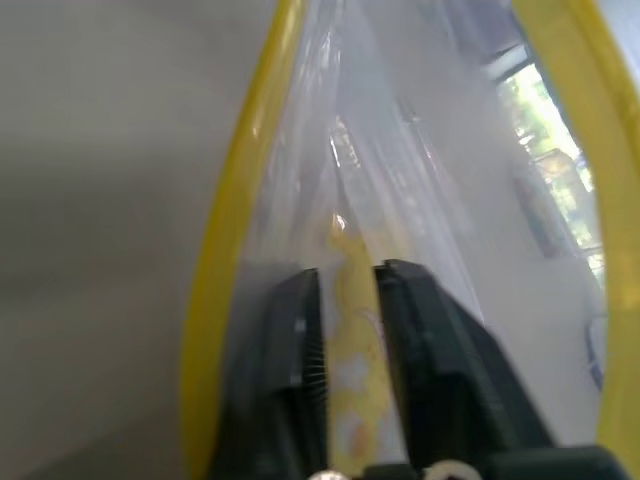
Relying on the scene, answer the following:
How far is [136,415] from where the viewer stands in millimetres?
84

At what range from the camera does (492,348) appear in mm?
69

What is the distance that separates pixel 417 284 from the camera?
0.262 ft

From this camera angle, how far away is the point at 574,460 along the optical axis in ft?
0.15

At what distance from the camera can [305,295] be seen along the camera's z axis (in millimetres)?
78

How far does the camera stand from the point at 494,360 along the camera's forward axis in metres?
0.07

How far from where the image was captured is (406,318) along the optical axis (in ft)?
0.23

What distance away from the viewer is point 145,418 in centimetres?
8.3
